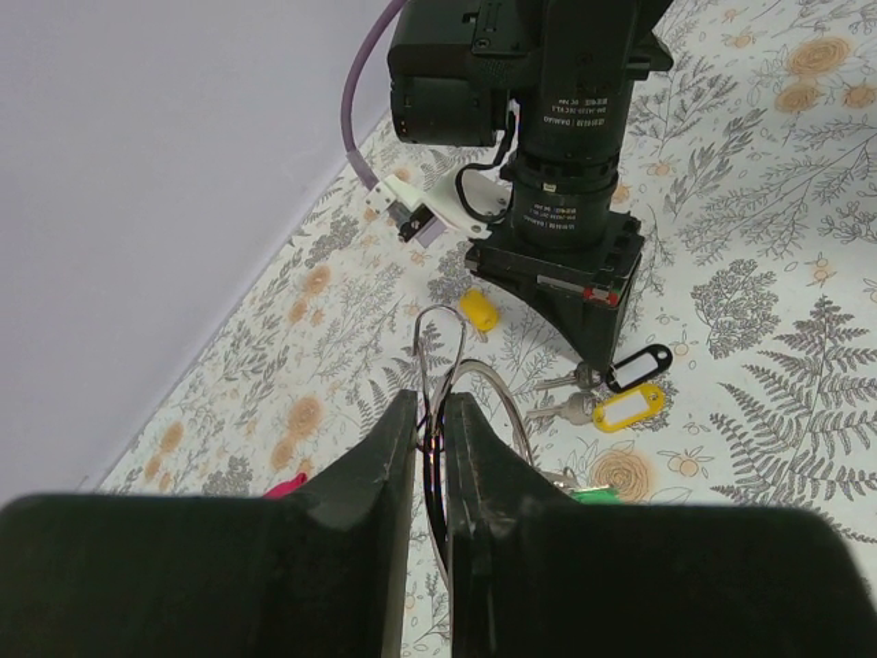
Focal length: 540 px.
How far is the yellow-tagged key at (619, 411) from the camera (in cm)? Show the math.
Real size ~ 5.0 cm
Opposite edges: (594, 423), (663, 393)
Size in the image = sqrt((663 - 594)**2 + (423 - 393)**2) = 75 px
Distance from the camera = focal length * real size / size in the image = 540 * 5.0 / 75 = 36.0 cm
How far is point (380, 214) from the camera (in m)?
0.614
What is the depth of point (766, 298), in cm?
34.8
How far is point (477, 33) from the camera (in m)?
0.243
